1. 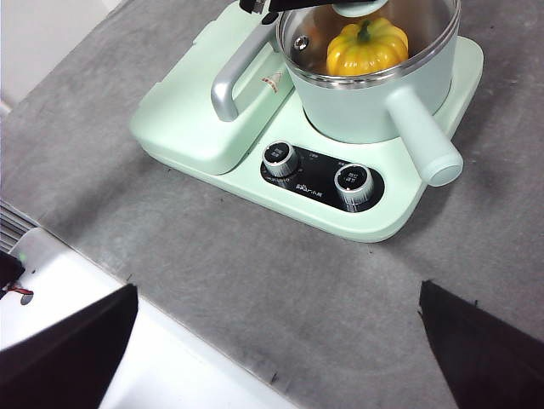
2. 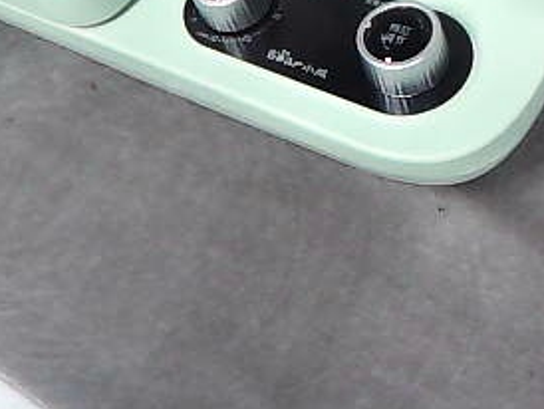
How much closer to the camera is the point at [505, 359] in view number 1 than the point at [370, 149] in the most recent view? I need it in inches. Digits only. 10.4
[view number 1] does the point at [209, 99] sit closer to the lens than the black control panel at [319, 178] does No.
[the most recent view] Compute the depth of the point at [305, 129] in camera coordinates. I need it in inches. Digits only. 14.2
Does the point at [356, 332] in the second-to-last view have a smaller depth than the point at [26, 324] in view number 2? Yes.
